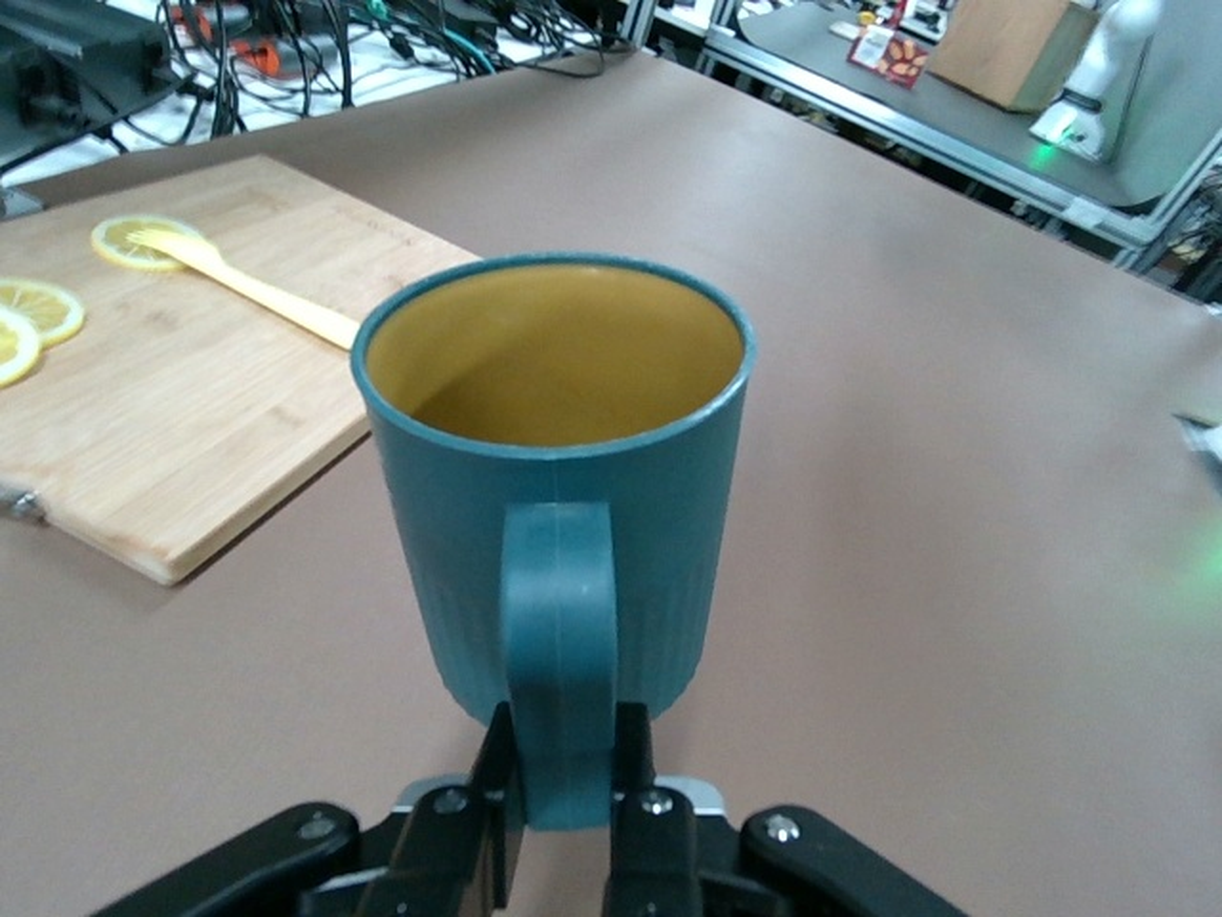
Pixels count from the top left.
[request] In the real world, how wide is the cup in centimetres? A rough figure will do.
[reply] 7 centimetres
[request] Tell me how far into the scene the cup sits, measured from the camera. Report lengths in centimetres. A rough figure will do.
[reply] 19 centimetres
[request] What's the physical length of the cup in centimetres? A rough figure will do.
[reply] 11 centimetres
